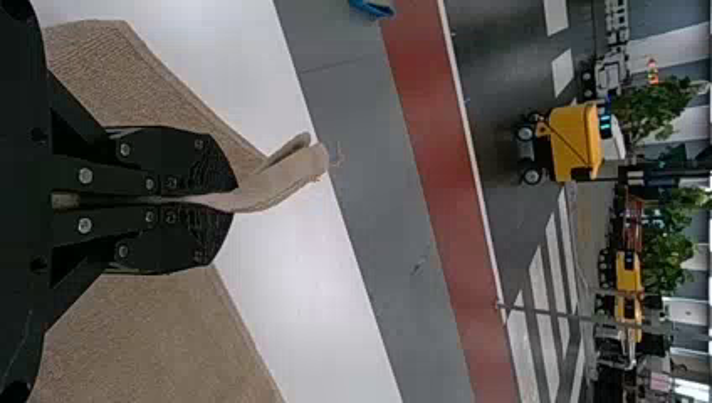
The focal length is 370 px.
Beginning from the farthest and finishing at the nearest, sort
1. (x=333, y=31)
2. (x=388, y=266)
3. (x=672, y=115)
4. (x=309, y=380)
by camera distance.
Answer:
(x=672, y=115)
(x=388, y=266)
(x=333, y=31)
(x=309, y=380)

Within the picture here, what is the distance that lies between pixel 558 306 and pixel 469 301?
3.13 meters

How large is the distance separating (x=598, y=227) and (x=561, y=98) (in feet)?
13.70

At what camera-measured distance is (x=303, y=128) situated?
0.46m

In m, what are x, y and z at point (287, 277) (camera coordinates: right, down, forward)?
(-0.082, 0.093, 0.435)

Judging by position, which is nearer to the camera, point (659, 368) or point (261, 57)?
point (261, 57)

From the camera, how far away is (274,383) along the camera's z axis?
40.4 cm

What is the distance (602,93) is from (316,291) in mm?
9177

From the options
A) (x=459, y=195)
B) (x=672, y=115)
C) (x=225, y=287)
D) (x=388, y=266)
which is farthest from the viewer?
(x=672, y=115)

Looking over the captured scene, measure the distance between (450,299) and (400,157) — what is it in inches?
46.11

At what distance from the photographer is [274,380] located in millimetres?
412

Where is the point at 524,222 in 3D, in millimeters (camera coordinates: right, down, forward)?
(1936, 259, 4162)

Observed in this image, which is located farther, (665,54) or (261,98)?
(665,54)

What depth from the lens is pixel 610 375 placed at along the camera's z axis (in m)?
7.24

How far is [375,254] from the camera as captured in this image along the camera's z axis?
6.601 feet

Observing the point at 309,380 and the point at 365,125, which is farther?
the point at 365,125

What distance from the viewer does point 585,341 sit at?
6605 millimetres

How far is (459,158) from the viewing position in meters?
2.87

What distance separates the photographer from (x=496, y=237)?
3433 millimetres

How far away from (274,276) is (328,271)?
8.9 centimetres

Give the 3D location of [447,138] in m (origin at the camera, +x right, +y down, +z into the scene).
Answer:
(0.684, -0.461, 2.725)

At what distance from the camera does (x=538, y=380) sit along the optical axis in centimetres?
426.7

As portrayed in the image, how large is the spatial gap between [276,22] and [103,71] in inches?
8.21
